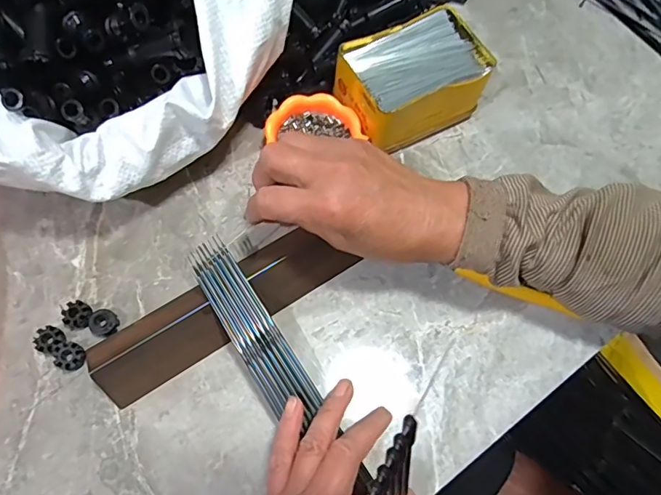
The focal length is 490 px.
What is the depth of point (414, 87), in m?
0.376
